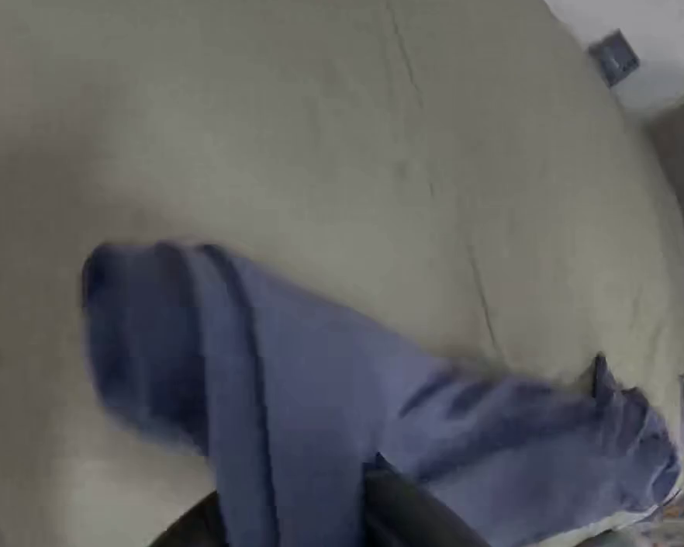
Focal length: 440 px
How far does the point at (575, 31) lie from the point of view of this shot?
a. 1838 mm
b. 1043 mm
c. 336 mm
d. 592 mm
b

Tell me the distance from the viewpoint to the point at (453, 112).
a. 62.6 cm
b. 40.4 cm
b

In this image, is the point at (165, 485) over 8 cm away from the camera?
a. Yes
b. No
a

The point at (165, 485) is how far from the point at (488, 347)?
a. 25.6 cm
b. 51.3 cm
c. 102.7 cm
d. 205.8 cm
a

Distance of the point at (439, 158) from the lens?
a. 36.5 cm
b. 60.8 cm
a

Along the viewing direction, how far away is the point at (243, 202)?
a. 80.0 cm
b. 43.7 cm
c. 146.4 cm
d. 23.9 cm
d

